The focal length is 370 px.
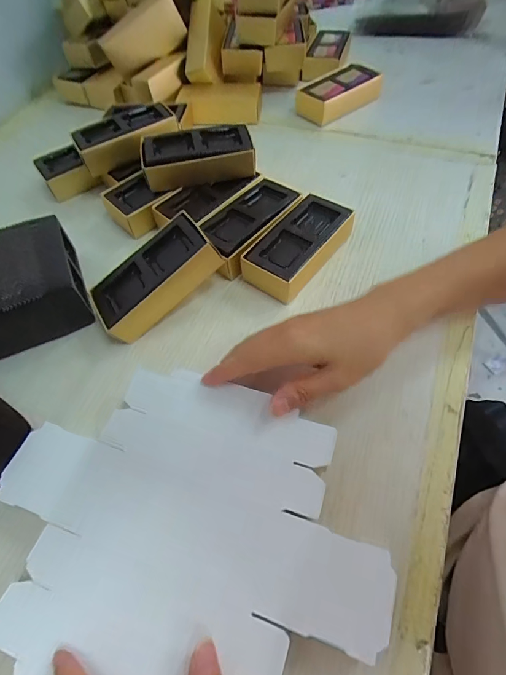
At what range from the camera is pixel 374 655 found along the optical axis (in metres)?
0.190

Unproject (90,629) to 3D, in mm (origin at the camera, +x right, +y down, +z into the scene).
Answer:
(-89, 160, 206)

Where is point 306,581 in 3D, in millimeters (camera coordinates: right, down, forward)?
(30, 138, 213)

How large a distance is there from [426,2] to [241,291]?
671 millimetres

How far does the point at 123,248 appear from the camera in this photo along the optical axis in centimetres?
41.7

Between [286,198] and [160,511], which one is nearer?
[160,511]

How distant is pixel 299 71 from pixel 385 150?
0.670 ft

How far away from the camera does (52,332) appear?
33.7 cm

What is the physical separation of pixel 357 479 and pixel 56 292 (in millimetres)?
276

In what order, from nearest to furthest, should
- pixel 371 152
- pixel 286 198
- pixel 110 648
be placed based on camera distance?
pixel 110 648 → pixel 286 198 → pixel 371 152

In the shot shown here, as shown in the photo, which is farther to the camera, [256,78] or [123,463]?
[256,78]

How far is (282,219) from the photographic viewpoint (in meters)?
0.365

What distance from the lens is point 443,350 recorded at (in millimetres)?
313

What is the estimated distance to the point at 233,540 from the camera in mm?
229

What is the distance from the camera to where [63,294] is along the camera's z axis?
0.314 m

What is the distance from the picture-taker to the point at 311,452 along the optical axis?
0.249 meters

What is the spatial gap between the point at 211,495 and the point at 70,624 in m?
0.099

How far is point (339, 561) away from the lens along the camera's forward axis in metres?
0.215

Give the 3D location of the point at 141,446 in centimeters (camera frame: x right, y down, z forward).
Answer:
(-7.8, 7.6, 26.4)

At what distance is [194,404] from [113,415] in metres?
0.062

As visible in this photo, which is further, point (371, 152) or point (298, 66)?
point (298, 66)

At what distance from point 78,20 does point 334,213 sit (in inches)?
22.13

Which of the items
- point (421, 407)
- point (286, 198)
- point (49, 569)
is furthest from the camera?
point (286, 198)
